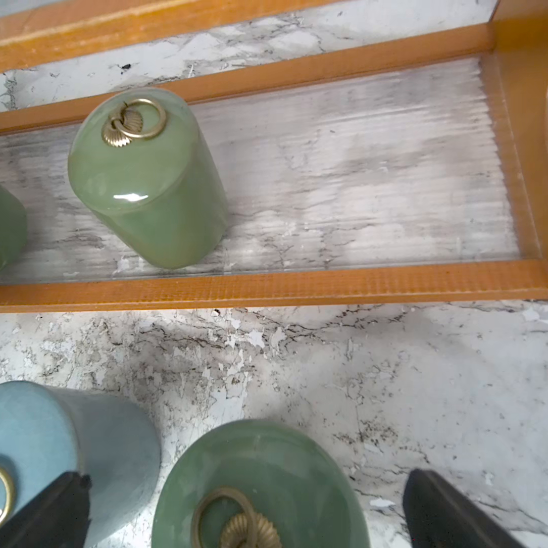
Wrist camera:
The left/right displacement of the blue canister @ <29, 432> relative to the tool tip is 9 cm left.
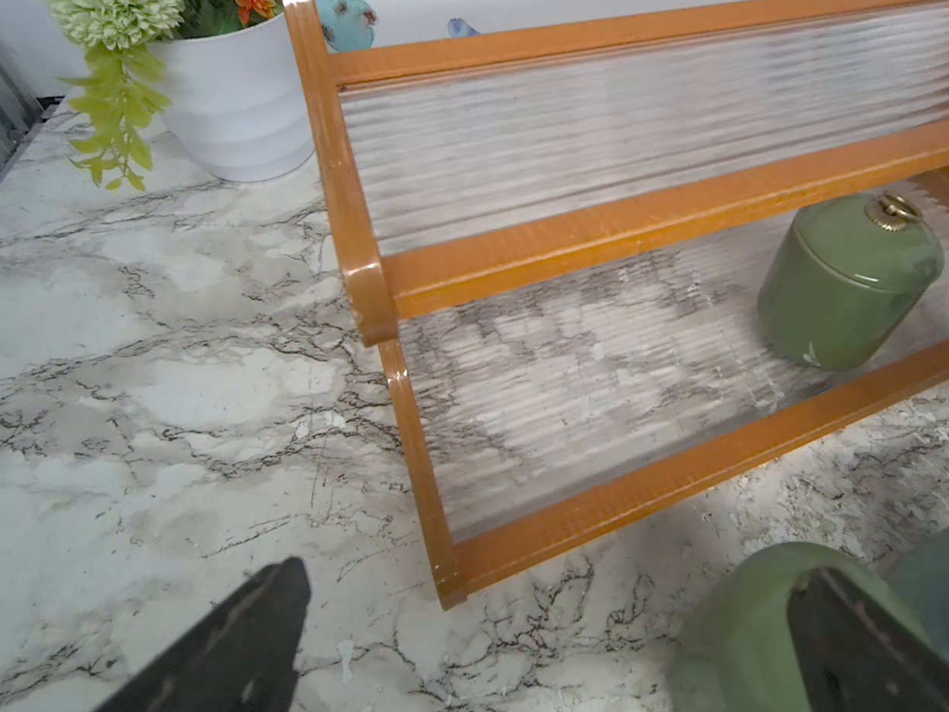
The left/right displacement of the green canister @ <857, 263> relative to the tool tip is 15 cm right.
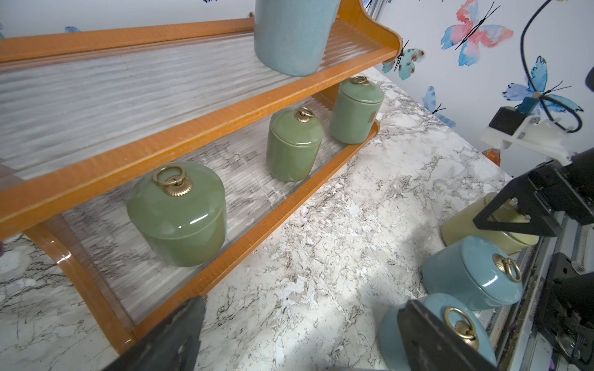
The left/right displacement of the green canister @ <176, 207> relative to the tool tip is 10 cm left.
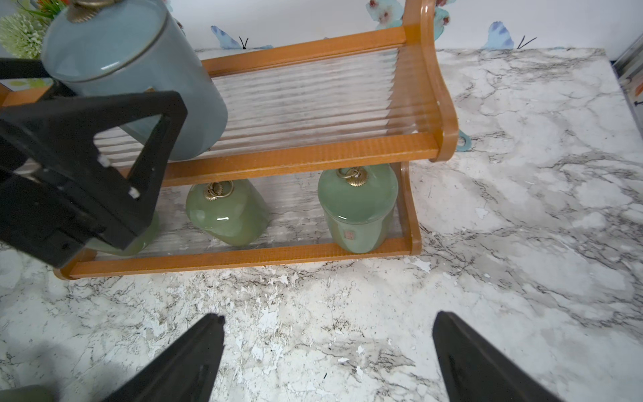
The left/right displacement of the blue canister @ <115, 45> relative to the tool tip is 12 cm left.
